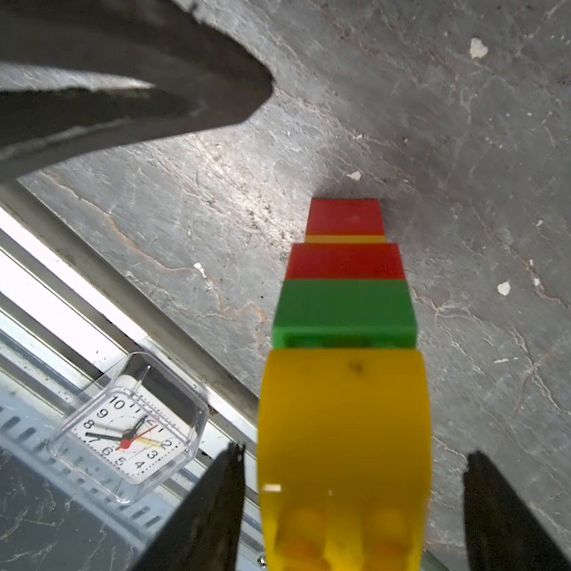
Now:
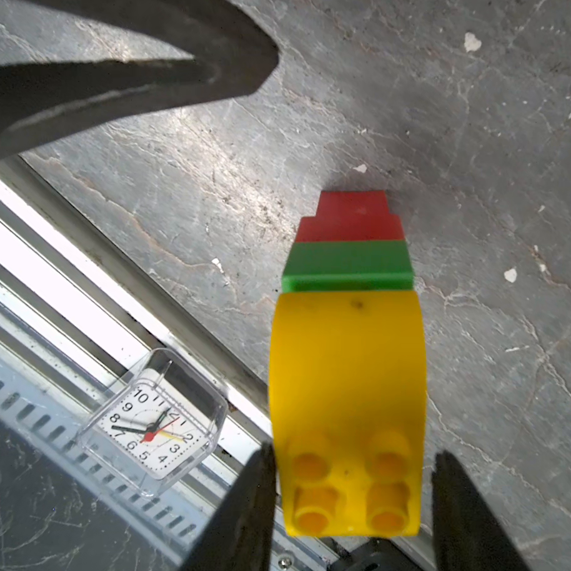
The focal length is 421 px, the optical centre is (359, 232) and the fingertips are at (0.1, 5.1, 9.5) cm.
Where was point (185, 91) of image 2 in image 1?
[163, 125]
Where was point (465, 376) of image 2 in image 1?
[452, 385]
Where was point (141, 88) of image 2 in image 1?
[111, 123]
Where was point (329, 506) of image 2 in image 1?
out of view
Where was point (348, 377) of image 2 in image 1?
[344, 448]
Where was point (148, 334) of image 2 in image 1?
[124, 337]
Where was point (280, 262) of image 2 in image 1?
[268, 271]
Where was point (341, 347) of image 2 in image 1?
[337, 416]
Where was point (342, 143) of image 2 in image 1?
[336, 149]
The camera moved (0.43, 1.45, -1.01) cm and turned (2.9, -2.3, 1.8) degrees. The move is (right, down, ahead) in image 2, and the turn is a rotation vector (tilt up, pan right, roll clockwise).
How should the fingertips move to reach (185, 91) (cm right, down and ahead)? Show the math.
In image 1: (163, 125)
Lens distortion: small
Without the rotation = (163, 125) rotated by (-2.9, 2.3, -1.8) degrees = (182, 155)
Parallax in y = 155 - 91 = 64 px
Pixels from centre = 155 - 232 = -77 px
Depth = (focal length * move down - pixels from centre * move ahead) / parallax = (421 * 1.45 - (-77) * (-1.01)) / 64 = (610.45 - 77.77) / 64 = 532.68 / 64 = 8.3 cm
Right of the camera: about -3.4 cm
Down from the camera: about -2.6 cm
From the fingertips = (right, down, depth) - fingertips = (-3.4, -2.6, 8.3) - (0.1, 5.1, 9.5) = (-3.5, -7.7, -1.2) cm
Between the fingers? no
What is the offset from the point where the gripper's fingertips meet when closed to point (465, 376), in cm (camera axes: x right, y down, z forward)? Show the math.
In image 1: (452, 385)
Lens distortion: small
Without the rotation = (452, 385) rotated by (-2.9, 2.3, -1.8) degrees = (477, 408)
Parallax in y = 408 - 376 = 32 px
Pixels from centre = 408 - 232 = 176 px
Depth = (focal length * move down - pixels from centre * move ahead) / parallax = (421 * 1.45 - 176 * (-1.01)) / 32 = (610.45 - (-177.76)) / 32 = 788.21 / 32 = 24.6 cm
Right of the camera: about 6.2 cm
Down from the camera: about 7.8 cm
From the fingertips = (right, down, depth) - fingertips = (6.2, 7.8, 24.6) - (0.1, 5.1, 9.5) = (6.1, 2.7, 15.1) cm
Between the fingers? no
